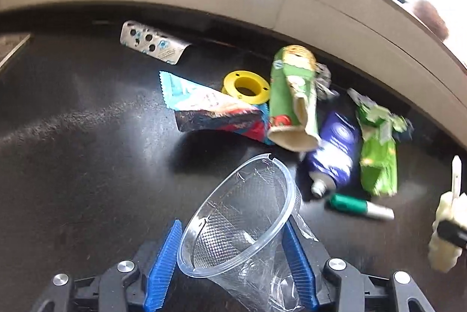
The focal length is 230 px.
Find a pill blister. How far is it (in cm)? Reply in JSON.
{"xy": [152, 42], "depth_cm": 27.2}
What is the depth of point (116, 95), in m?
0.239
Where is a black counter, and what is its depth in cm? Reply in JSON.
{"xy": [59, 164], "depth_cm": 18.8}
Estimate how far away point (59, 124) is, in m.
0.207
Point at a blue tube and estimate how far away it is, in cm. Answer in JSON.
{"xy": [334, 149], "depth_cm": 24.2}
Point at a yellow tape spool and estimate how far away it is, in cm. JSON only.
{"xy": [247, 87], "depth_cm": 27.0}
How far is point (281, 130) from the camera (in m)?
0.232
